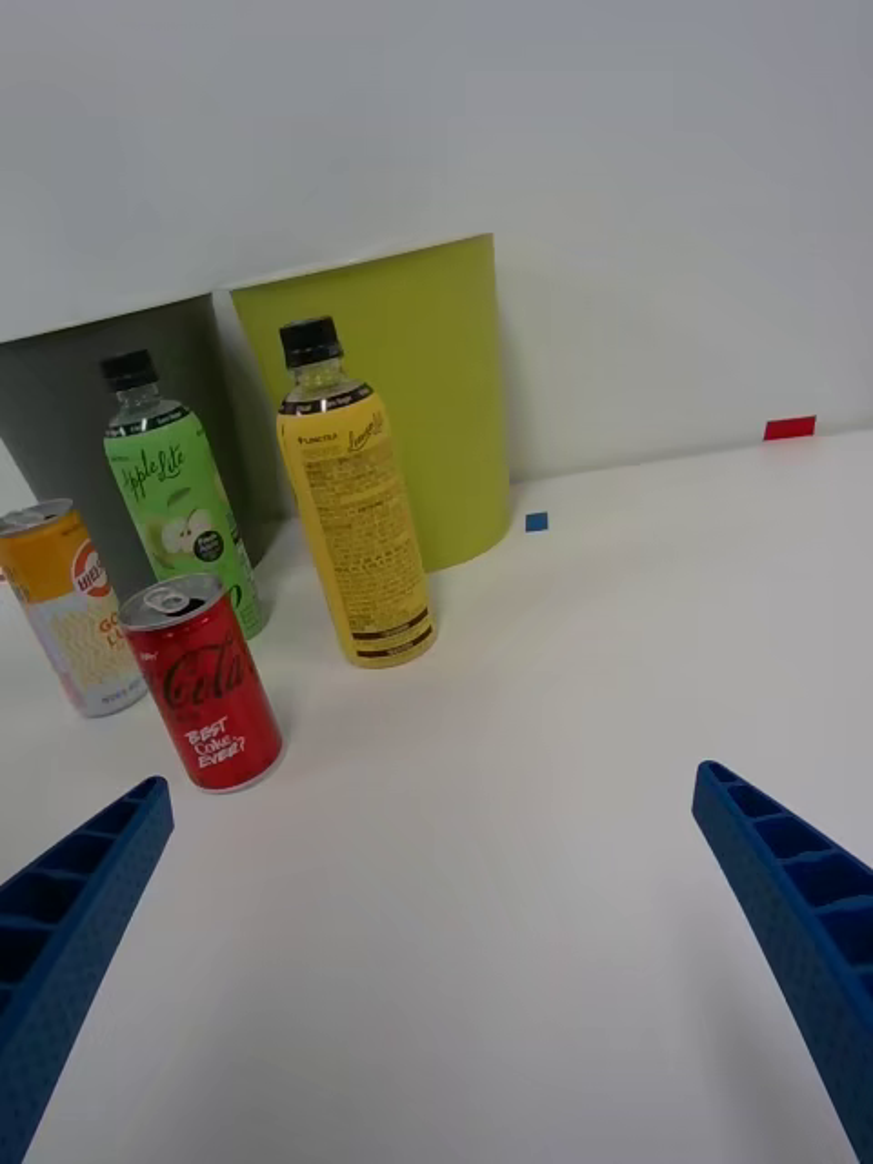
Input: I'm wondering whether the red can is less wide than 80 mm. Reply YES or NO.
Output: YES
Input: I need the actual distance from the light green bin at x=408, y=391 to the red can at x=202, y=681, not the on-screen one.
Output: 248 mm
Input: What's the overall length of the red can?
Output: 112 mm
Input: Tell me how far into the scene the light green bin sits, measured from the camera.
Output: 487 mm
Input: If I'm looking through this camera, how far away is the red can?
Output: 342 mm
